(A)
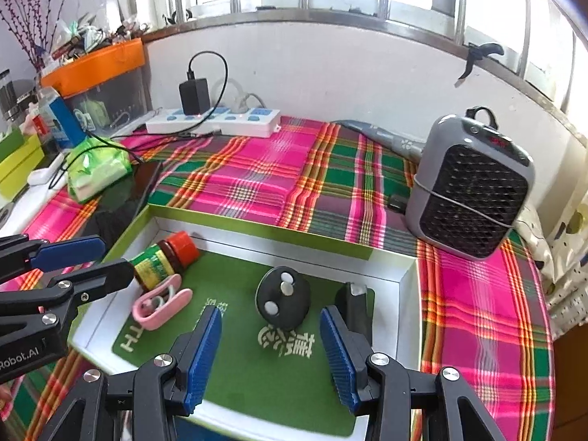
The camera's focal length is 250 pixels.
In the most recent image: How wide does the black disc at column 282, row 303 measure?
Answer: Around 3.9cm.
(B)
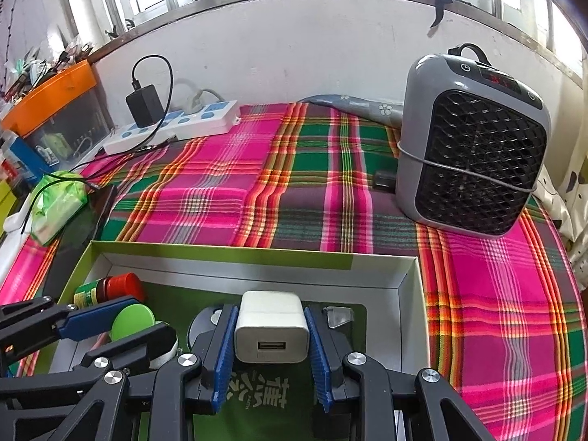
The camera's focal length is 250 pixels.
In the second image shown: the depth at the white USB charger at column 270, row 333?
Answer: Around 10.1cm.
